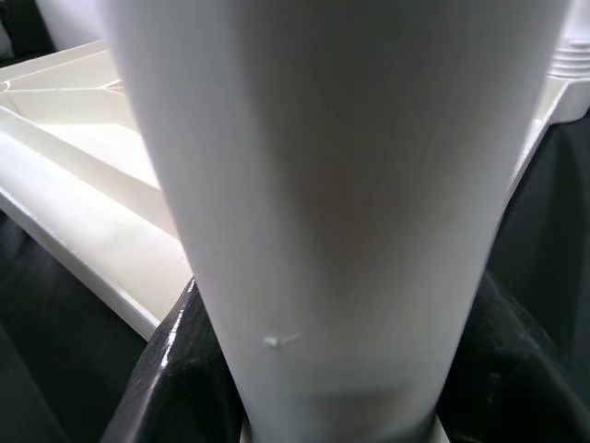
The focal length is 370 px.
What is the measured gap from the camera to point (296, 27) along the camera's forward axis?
4.0 centimetres

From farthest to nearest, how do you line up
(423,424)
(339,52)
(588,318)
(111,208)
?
(111,208), (588,318), (423,424), (339,52)

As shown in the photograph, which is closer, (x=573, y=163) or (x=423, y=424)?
(x=423, y=424)

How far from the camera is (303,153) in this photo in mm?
46

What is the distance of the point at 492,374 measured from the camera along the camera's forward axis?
5.7 cm

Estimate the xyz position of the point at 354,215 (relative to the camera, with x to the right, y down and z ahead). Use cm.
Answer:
(0.8, 0.0, 4.9)

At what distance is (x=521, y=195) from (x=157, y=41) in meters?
0.267

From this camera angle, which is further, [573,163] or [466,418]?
[573,163]

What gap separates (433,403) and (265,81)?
56mm

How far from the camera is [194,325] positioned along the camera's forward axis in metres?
0.062

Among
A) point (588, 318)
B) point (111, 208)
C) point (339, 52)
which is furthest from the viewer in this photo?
point (111, 208)

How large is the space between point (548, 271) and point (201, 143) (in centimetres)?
20.5

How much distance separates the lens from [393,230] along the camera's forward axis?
5.1cm

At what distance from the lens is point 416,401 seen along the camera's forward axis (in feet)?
0.189

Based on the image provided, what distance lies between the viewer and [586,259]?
0.202 m

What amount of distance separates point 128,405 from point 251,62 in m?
0.051

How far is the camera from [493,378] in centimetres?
5.7

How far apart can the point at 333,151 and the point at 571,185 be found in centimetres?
29.3

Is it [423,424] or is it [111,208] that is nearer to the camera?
[423,424]

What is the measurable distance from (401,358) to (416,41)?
42mm

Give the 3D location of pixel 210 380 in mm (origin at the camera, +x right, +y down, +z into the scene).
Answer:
(-13, 26, 59)

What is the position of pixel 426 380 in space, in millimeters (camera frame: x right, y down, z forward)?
(20, 25, 57)

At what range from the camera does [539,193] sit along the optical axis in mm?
254
